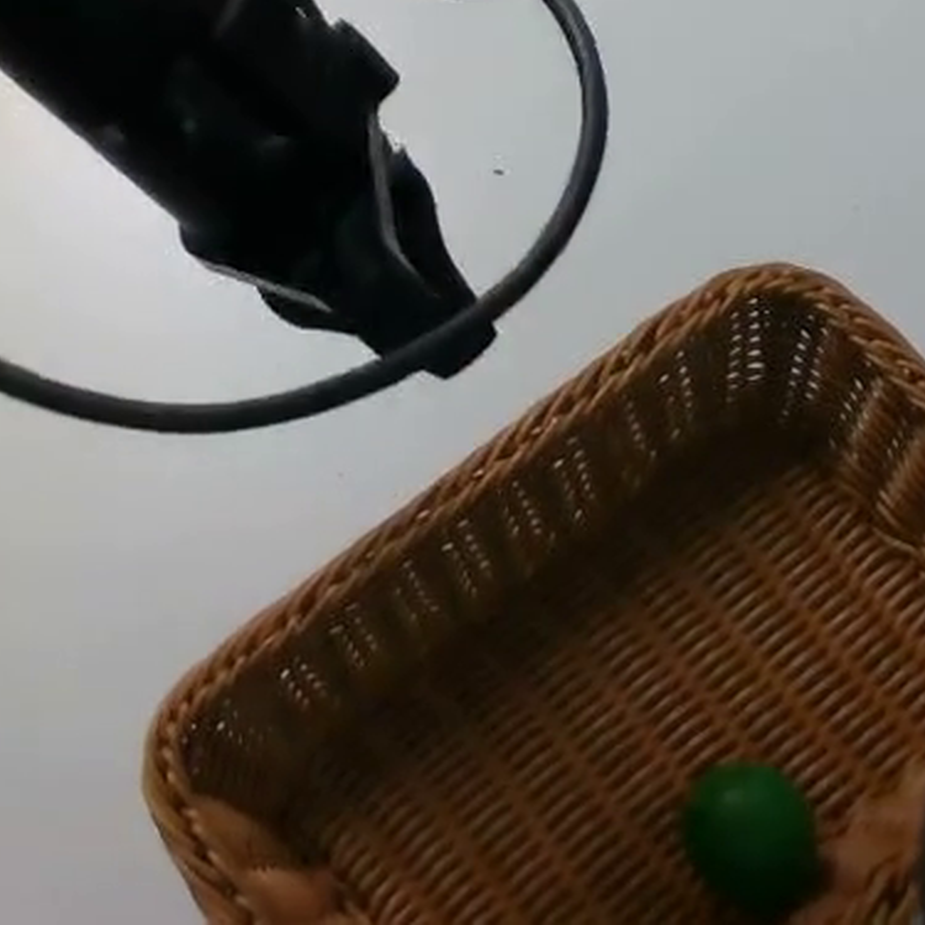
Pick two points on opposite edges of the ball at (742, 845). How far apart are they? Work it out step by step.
True size ≈ 4.1 cm
Endpoints: (698, 875), (807, 802)
Size in pixels = √((807 - 698)² + (875 - 802)²) = 131 px
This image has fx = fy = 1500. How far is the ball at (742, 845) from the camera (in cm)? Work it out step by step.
Distance = focal length · true size / size in pixels = 1500 · 4.1 / 131 = 46.9 cm
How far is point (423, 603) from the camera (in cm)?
51.6
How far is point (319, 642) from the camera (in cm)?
49.4
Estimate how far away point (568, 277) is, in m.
0.611
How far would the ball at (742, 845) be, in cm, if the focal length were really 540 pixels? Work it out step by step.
Distance = focal length · true size / size in pixels = 540 · 4.1 / 131 = 16.9 cm
